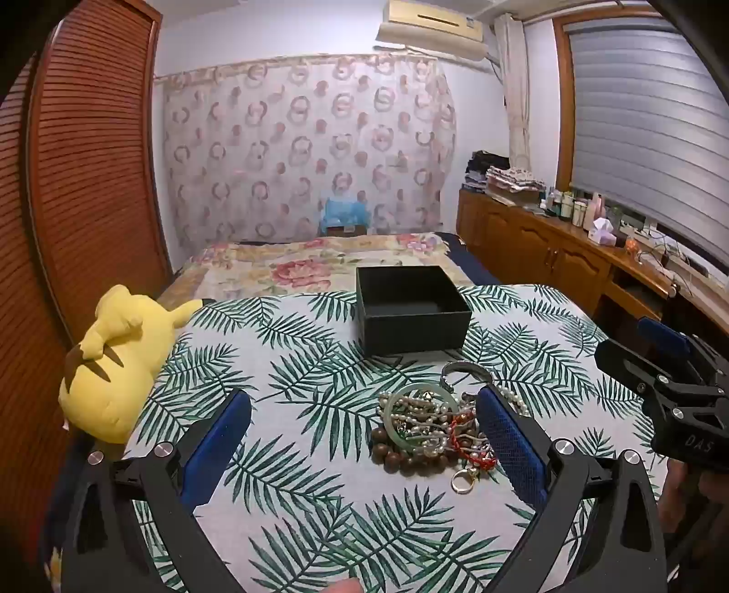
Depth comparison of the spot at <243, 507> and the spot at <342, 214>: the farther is the spot at <342, 214>.
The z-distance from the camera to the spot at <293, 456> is 8.6 inches.
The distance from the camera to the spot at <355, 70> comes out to 59.7 inches.
